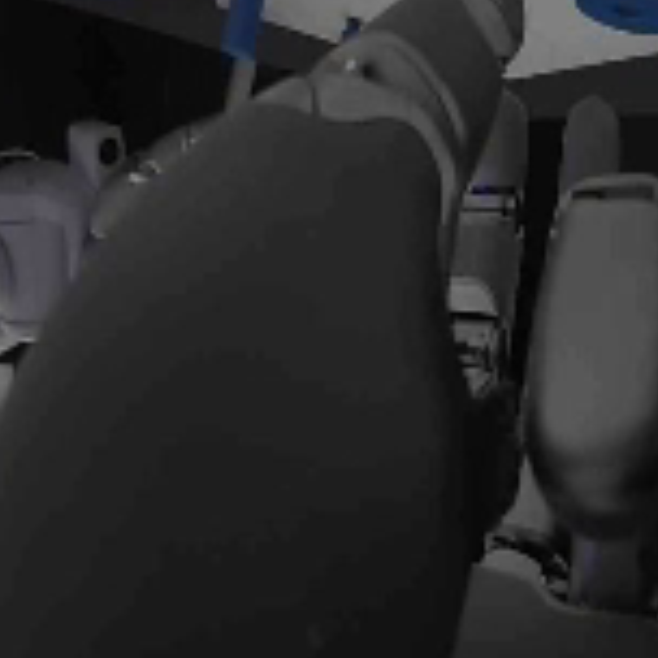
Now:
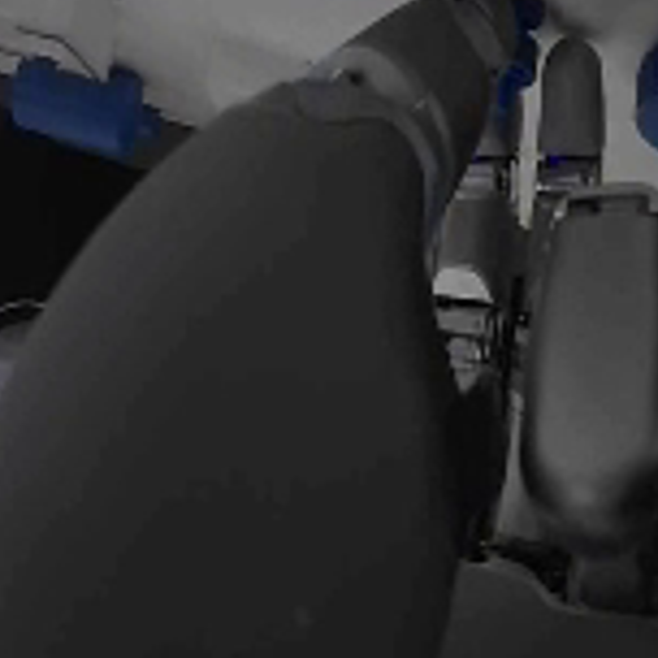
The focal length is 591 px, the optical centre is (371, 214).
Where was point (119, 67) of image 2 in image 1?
out of view
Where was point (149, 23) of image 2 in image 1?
out of view
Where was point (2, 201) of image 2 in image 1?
out of view
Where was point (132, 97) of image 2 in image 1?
out of view
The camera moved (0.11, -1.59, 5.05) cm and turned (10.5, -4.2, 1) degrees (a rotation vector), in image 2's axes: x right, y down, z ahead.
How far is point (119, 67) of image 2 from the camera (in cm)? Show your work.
Same point in image 1: out of view, so can't triangulate
Depth ≈ 25.2 cm
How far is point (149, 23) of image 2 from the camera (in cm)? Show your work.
Same point in image 1: out of view, so can't triangulate
Depth ≈ 19.6 cm
